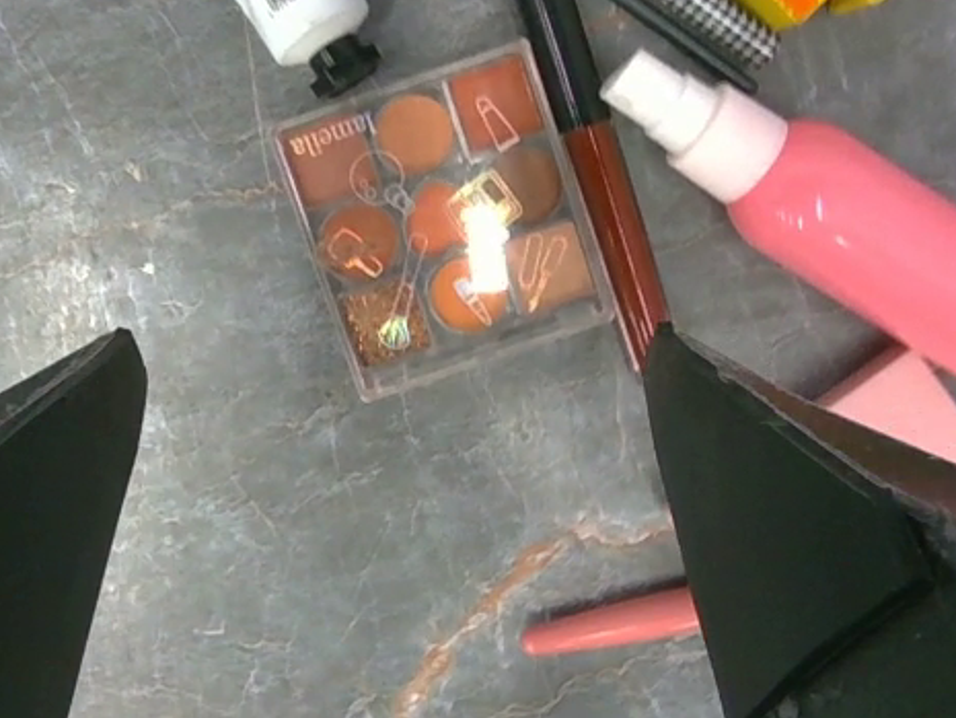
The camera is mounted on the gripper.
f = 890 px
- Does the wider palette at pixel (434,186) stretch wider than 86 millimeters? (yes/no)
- no
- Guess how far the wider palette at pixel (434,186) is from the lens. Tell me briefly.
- The camera is separated from the wider palette at pixel (434,186) by 213 millimeters.
